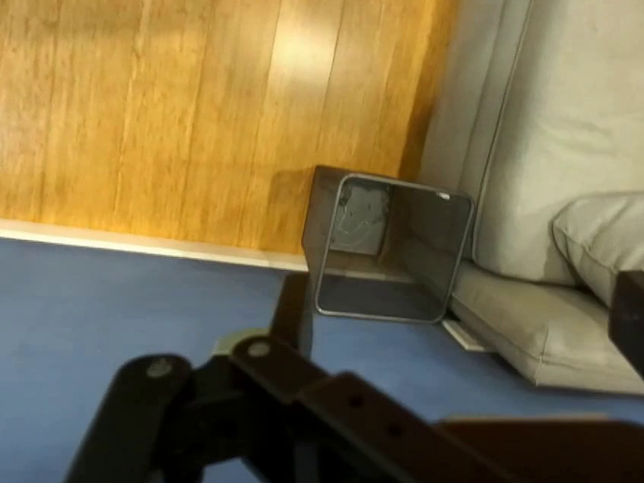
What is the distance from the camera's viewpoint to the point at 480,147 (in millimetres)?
1051

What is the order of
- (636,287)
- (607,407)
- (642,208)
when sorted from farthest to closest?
(642,208), (607,407), (636,287)

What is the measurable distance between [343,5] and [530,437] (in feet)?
4.19

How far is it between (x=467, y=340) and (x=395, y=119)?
0.58 metres

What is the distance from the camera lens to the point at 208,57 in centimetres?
121.2

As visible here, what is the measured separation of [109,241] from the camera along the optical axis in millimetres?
1230

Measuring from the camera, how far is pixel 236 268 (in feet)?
4.04

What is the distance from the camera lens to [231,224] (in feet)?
4.36

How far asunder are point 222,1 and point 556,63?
695 mm

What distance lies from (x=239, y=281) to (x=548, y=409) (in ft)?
2.04

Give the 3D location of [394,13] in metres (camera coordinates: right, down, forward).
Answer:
(0.166, -0.524, 1.264)

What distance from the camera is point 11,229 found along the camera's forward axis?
46.62 inches

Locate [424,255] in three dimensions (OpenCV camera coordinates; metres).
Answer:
(0.233, 0.033, 1.251)

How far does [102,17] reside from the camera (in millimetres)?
1148

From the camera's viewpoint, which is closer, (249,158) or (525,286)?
(525,286)

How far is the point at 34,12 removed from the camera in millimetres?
1122

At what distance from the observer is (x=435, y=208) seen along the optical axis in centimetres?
119.5

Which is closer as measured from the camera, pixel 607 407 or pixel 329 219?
pixel 607 407

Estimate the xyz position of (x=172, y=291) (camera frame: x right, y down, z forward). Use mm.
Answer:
(-266, 90, 1022)

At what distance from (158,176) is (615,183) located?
3.066 feet

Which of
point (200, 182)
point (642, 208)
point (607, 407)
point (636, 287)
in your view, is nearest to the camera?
point (636, 287)

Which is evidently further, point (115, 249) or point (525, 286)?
point (115, 249)

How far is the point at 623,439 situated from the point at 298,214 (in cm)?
127.6
